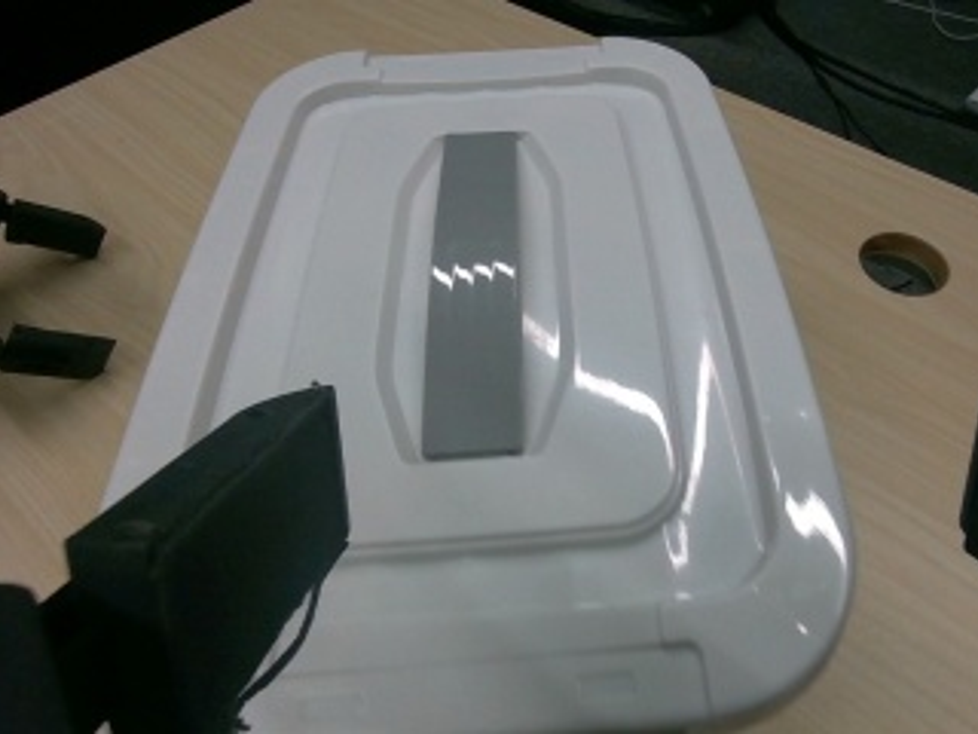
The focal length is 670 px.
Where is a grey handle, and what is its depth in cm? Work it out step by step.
Pixel: (472, 292)
Endpoints: (429, 296), (521, 296)
Apparent span = 521 − 429 = 92 px
Real span ≈ 2.7 cm
Depth = focal length × real span ÷ apparent span = 670 × 2.7 ÷ 92 = 19.7 cm
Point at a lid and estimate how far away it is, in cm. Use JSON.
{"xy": [313, 230], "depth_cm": 21.4}
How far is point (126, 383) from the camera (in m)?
0.328
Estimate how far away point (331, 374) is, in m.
0.184
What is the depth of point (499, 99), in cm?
24.7
